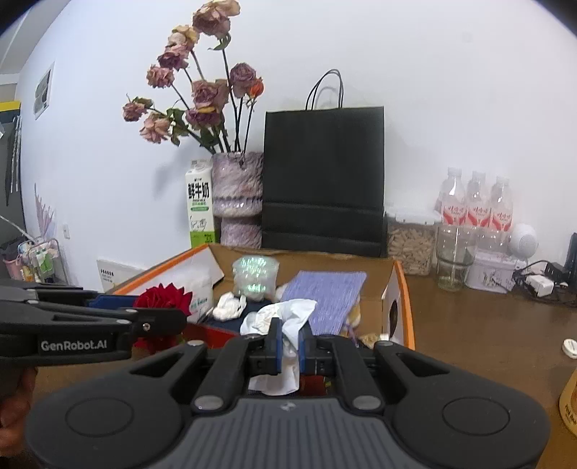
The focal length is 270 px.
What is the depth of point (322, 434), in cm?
4.5
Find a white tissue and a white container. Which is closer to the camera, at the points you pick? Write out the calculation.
White tissue: pixel (229, 308), depth ≈ 30.1 cm
White container: pixel (491, 271), depth ≈ 41.2 cm
Compare the depths: 30.1 < 41.2
Closer: white tissue
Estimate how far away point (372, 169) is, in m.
0.459
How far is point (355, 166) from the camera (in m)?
0.472
